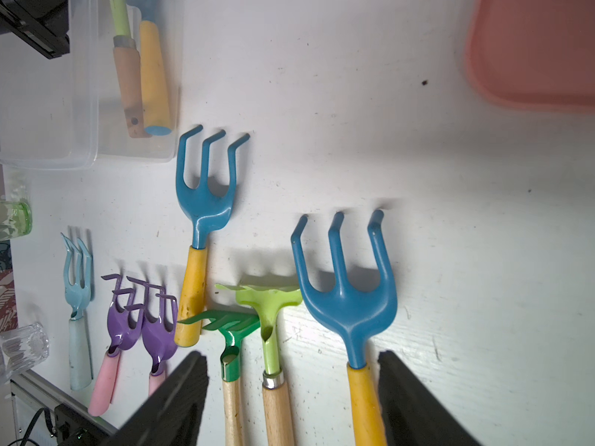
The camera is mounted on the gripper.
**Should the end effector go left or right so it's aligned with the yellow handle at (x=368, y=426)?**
right

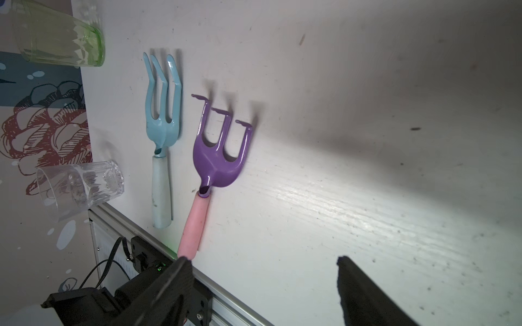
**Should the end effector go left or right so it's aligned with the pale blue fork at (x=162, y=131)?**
left

